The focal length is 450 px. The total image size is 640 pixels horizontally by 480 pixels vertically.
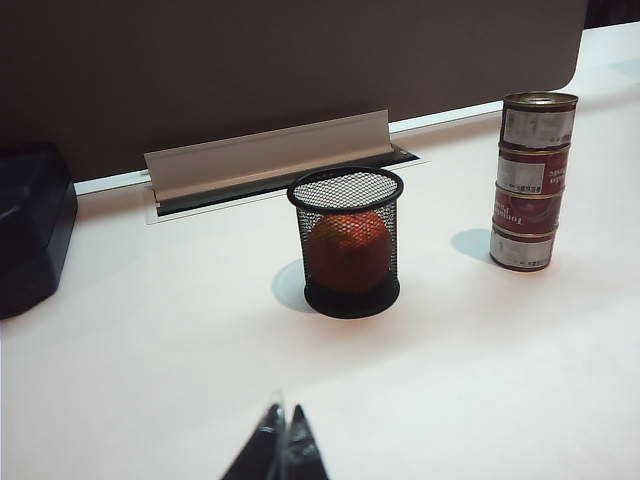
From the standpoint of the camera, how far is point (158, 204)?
23.81 inches

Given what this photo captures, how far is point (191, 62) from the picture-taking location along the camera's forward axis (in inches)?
24.24

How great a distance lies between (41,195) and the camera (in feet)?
1.500

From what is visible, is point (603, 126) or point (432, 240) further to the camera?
point (603, 126)

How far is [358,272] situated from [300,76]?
0.430 meters

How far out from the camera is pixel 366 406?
287mm

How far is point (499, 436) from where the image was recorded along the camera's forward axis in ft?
0.858

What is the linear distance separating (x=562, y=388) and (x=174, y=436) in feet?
0.799

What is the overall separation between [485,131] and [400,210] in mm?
323

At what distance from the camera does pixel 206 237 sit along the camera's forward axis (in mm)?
511

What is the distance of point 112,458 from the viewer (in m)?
0.270

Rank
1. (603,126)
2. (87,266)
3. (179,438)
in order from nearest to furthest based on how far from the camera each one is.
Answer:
(179,438)
(87,266)
(603,126)

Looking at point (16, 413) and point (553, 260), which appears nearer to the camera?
point (16, 413)

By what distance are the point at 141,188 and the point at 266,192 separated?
0.194 meters

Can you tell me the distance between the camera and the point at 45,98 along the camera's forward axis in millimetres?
574

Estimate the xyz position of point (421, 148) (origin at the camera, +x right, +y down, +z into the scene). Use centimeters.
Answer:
(14.5, -14.5, 71.1)

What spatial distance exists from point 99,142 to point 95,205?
86 mm

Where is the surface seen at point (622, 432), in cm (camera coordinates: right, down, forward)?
(16.6, 10.8, 25.7)

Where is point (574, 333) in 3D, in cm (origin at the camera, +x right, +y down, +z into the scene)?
(17.7, 6.7, 32.9)

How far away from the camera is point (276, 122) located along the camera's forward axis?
2.287 ft

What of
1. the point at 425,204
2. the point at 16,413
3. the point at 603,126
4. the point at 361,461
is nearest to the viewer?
the point at 361,461

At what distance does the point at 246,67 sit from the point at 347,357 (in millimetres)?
475

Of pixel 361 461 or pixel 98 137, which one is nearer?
pixel 361 461
